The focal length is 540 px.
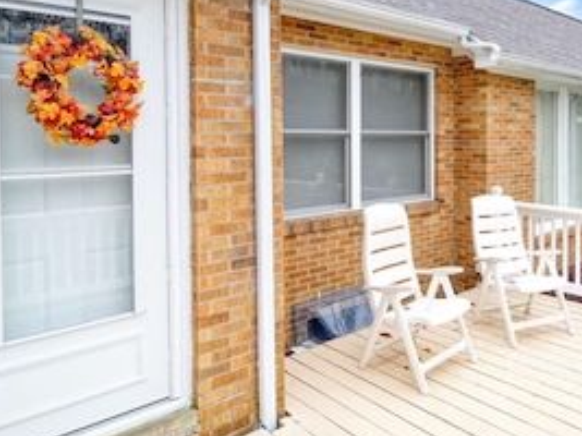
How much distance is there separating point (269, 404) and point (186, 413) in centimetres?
51

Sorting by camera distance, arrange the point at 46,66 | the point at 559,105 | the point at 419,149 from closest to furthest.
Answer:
1. the point at 46,66
2. the point at 419,149
3. the point at 559,105

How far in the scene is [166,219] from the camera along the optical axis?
3.25 meters

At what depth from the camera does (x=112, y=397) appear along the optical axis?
324cm

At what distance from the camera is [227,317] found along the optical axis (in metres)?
3.42

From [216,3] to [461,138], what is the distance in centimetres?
385

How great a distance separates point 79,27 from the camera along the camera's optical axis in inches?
113

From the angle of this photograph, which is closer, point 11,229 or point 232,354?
point 11,229

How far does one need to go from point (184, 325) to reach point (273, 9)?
6.43ft

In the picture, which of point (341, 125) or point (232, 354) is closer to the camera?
point (232, 354)

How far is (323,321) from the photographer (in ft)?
16.9

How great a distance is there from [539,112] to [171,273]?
5739 mm

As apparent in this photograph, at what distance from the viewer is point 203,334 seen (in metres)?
3.35

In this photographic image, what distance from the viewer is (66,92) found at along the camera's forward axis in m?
2.71

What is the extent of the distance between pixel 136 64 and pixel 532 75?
5.05 m

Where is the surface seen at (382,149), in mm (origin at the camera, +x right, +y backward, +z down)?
(1002, -5629, -742)

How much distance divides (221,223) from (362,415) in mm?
1594

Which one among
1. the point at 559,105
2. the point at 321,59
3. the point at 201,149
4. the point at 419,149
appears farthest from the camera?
the point at 559,105

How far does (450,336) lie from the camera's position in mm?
4930

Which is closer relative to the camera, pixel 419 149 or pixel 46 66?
pixel 46 66

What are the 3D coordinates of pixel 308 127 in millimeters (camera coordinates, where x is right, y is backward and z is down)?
(196, -5061, -865)

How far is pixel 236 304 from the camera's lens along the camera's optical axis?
11.3 feet

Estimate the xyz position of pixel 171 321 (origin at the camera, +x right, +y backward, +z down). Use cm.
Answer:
(-61, -333, 55)
